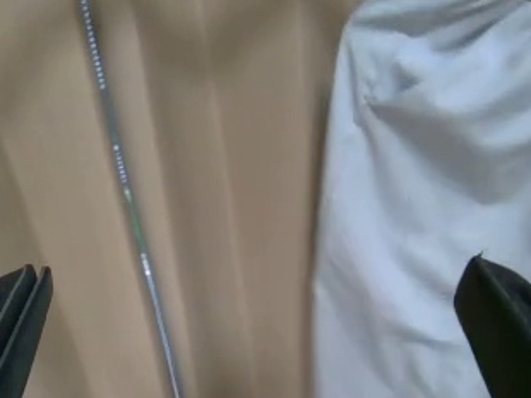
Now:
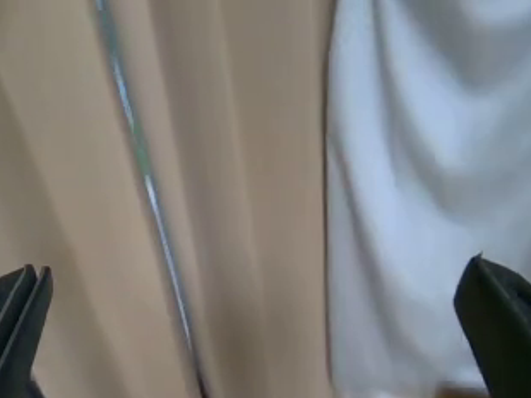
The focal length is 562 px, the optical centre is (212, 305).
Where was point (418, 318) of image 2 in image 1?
out of view
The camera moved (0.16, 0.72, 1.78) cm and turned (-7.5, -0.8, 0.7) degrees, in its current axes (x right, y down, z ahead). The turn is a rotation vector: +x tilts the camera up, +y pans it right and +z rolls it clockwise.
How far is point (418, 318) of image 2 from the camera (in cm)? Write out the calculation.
Match in image 1: out of view, so can't triangulate
Estimated depth ~ 52.8 cm
